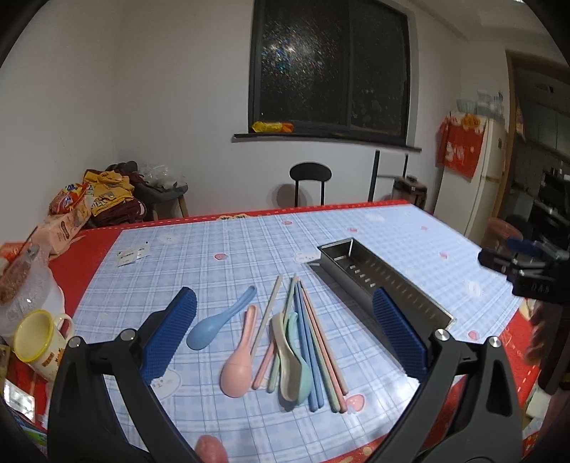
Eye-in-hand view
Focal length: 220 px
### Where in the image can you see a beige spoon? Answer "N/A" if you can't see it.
290,363

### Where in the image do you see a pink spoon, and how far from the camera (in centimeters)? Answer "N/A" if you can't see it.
238,360, 23.2 centimetres

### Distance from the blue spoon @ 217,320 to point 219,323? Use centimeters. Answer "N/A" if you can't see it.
0.6 centimetres

